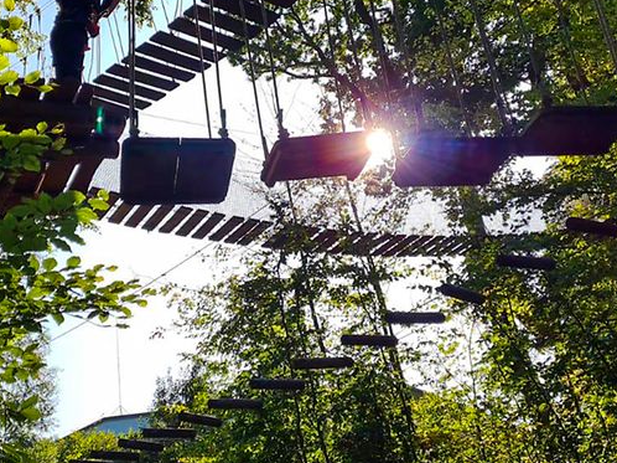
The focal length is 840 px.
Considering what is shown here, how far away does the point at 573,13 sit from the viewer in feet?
29.8

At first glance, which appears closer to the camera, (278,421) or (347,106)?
(278,421)

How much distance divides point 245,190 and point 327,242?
0.97 meters

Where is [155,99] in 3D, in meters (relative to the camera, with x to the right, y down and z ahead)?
(-1.40, -1.20, 7.54)

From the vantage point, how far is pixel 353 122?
11.8 m

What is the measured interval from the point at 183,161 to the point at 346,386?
434 cm

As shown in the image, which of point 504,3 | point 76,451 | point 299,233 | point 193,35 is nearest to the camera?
point 193,35

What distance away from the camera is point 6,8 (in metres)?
1.93

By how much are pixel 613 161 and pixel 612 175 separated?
20 cm

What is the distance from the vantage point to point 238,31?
6.89 metres

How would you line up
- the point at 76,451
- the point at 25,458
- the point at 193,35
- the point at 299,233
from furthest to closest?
the point at 76,451 > the point at 299,233 > the point at 193,35 > the point at 25,458

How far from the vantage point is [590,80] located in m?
10.2

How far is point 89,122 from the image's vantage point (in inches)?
130

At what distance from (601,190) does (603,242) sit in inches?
35.7

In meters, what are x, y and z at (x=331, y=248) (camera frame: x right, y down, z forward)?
(0.21, 0.16, 7.92)

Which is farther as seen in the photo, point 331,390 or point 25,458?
point 331,390

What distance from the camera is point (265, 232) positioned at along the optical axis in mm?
7709

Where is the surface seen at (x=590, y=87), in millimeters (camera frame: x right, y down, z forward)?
(3148, -1622, 9682)

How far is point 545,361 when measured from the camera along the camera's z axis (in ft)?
28.2

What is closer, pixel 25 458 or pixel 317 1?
pixel 25 458

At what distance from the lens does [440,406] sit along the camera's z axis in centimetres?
810

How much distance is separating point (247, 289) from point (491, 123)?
560cm

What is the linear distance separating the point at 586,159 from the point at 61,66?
17.4 ft
